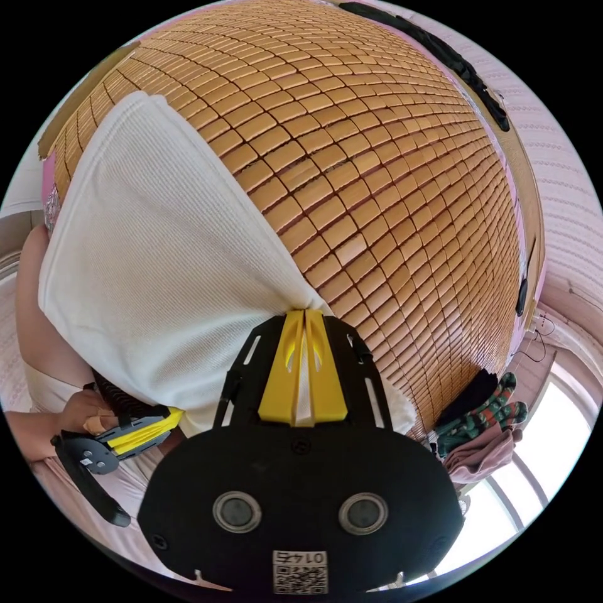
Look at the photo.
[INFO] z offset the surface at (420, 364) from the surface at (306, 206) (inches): 4
